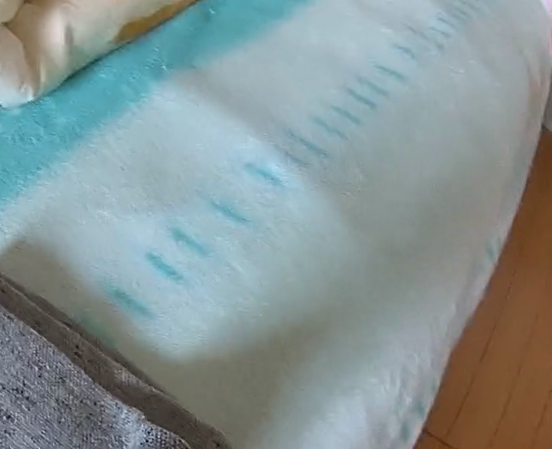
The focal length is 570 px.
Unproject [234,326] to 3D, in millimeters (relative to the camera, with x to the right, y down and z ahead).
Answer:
(-16, 39, 221)

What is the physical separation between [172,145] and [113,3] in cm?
10.1

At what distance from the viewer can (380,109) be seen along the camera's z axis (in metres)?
0.32

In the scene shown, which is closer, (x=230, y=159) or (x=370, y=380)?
(x=370, y=380)

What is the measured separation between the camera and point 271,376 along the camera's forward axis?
0.690ft

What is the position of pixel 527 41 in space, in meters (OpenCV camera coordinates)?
(0.205, -0.155, 0.418)

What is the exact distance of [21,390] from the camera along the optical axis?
0.17 metres

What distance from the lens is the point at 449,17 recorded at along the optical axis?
40.2cm

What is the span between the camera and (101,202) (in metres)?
0.25

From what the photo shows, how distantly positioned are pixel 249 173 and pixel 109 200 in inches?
2.63

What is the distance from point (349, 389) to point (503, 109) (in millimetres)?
231

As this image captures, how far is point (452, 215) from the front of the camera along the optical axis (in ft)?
0.93

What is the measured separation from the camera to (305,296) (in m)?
0.23

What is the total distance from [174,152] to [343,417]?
0.485 feet

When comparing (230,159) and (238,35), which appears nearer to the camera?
(230,159)

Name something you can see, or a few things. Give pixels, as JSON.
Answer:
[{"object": "pant leg hem", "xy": [157, 448]}]

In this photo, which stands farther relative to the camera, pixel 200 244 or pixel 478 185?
pixel 478 185

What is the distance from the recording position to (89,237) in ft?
0.77
